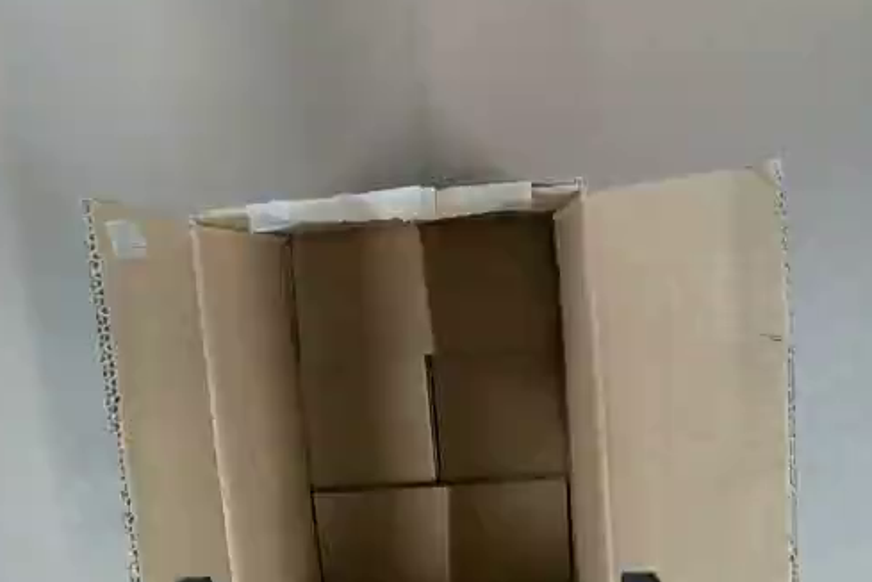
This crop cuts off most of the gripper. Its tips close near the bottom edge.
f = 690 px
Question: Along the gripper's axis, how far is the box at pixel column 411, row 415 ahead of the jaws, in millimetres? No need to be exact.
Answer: 443 mm

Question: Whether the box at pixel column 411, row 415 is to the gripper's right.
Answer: no

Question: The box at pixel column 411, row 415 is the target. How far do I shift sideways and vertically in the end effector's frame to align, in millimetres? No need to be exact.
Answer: left 38 mm / down 65 mm

